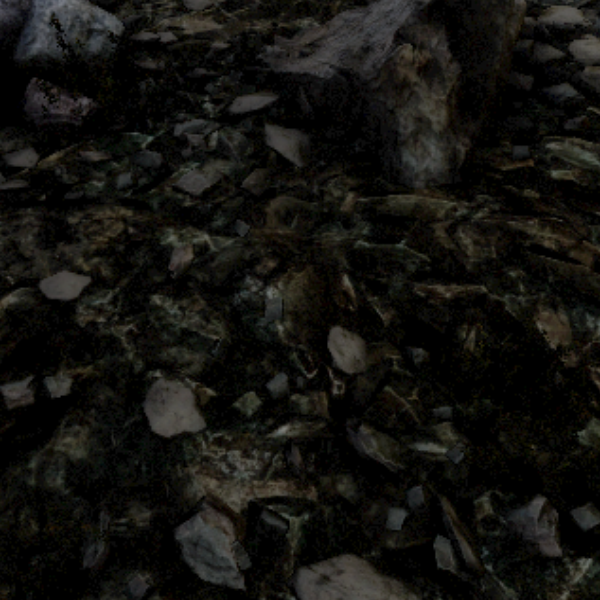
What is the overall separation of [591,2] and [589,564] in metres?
2.65

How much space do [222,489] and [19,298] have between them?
2.49 feet

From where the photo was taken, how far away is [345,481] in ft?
4.25

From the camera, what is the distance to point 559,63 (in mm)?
2483

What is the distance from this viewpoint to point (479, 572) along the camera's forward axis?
119 centimetres

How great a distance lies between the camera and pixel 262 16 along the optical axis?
109 inches

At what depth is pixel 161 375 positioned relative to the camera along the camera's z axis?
4.72ft

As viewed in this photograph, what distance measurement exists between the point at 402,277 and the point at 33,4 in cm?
184

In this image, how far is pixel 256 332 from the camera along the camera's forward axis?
1.53 metres

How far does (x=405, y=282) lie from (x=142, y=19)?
1943 millimetres

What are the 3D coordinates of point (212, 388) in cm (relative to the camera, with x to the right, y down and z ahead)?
(-21, 19, 142)

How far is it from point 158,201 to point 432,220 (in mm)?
841

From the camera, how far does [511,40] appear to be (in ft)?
7.21

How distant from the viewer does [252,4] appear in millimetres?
2819

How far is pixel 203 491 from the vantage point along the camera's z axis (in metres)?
1.27

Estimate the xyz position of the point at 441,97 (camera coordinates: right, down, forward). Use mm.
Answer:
(461, -674, 1947)

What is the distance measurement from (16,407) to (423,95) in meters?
1.48

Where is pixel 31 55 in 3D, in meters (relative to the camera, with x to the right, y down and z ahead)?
(-1.03, -0.94, 2.14)
